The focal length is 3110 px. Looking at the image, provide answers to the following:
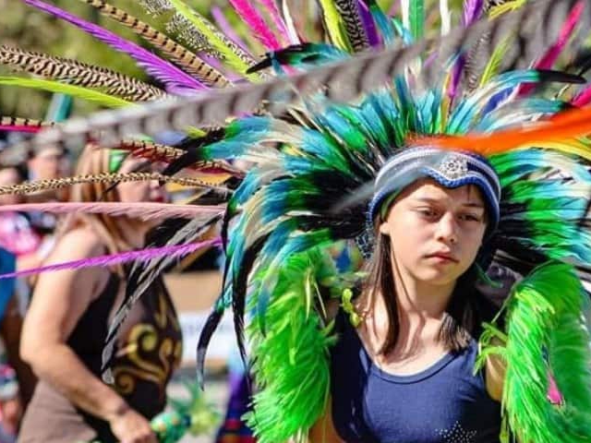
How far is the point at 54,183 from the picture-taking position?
6.72 meters

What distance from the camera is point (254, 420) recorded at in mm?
6535

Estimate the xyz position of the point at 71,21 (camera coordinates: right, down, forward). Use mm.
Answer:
(-482, -430, 6695)

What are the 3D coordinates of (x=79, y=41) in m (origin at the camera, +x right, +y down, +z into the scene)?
(-1.64, -1.36, 23.61)

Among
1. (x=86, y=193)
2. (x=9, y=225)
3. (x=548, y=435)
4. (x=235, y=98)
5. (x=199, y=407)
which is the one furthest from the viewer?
(x=9, y=225)

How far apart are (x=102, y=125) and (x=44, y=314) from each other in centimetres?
626

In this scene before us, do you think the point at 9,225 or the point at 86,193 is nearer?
the point at 86,193

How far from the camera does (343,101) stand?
3.42m

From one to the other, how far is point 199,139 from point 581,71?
38.7 inches

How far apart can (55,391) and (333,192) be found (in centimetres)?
305

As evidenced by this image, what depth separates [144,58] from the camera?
22.8ft

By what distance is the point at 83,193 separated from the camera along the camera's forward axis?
28.9 feet

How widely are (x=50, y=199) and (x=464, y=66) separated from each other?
6.63 meters

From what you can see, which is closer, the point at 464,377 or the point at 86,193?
the point at 464,377

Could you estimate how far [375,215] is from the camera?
6.49 m

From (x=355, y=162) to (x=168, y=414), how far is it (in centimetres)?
348

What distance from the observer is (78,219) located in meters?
9.52

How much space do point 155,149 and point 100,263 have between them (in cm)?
39

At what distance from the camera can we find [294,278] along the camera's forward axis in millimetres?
6543

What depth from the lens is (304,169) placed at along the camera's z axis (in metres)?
6.60

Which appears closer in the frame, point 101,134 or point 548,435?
point 101,134

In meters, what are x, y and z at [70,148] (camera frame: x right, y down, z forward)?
(-0.24, -0.08, 3.29)

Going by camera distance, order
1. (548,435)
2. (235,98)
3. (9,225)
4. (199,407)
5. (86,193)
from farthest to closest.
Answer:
(9,225), (199,407), (86,193), (548,435), (235,98)
